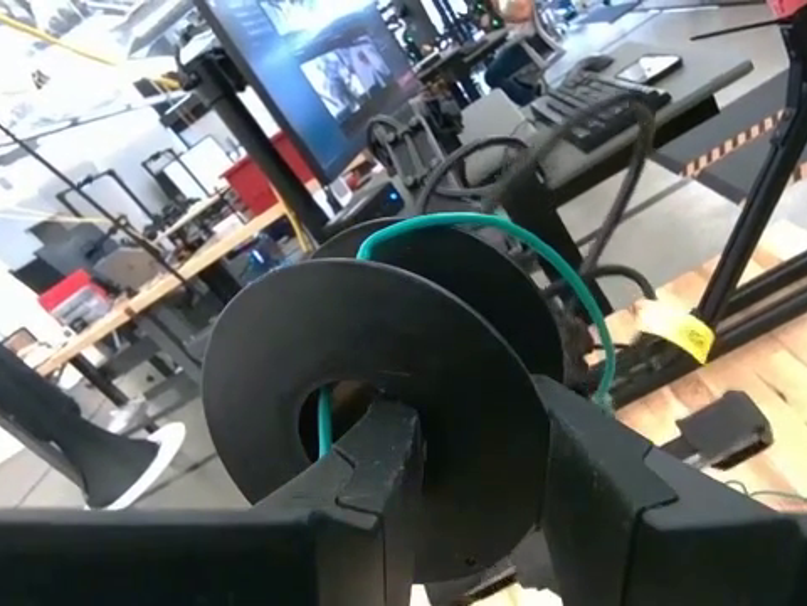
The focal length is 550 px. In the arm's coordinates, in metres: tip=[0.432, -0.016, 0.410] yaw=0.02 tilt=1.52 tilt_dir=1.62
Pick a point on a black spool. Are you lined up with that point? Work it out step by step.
Black spool: pixel (469, 404)
Going straight down, the gripper lands: below the picture
Error right in the picture ≈ 0.004 m
Error up in the picture ≈ -0.018 m, ignoring height (the point only appears above the landing spot because of the viewpoint)
Picture right, in the arm's axes = (cos(yaw), sin(yaw)) = (cos(0.02), sin(0.02)) = (1.000, 0.020)
Picture up, in the arm's axes = (-sin(yaw), cos(yaw)) = (-0.020, 1.000)
Move = error right × picture right + error up × picture up = 0.004 × (1.000, 0.020) + (-0.018) × (-0.020, 1.000) = (0.004, -0.018) m
Goal = tip + move = (0.432, -0.016) + (0.004, -0.018) = (0.436, -0.034) m
Distance to move = √(0.004² + (-0.018)²) = 0.018 m
Lined up (within 0.02 m)? 0.018 < 0.02, so yes
